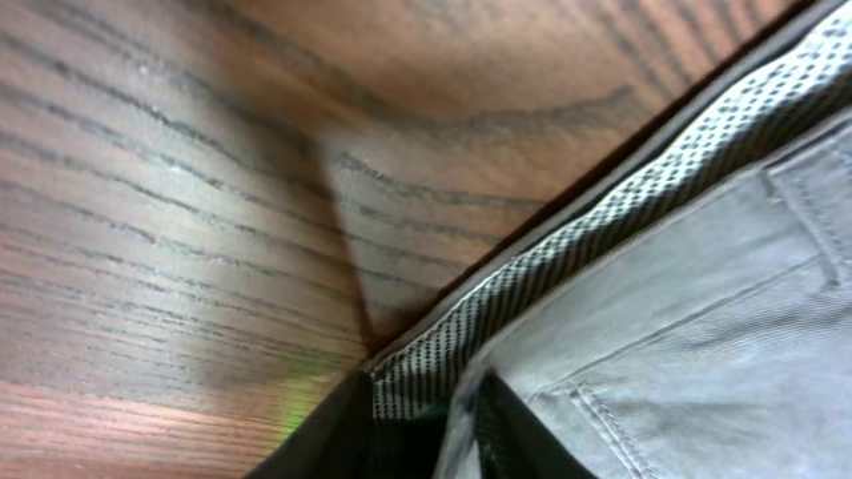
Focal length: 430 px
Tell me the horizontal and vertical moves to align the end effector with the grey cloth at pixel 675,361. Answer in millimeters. Go 60 mm to the right and 1 mm up.
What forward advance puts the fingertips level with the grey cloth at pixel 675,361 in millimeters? The grey cloth at pixel 675,361 is 9 mm ahead.
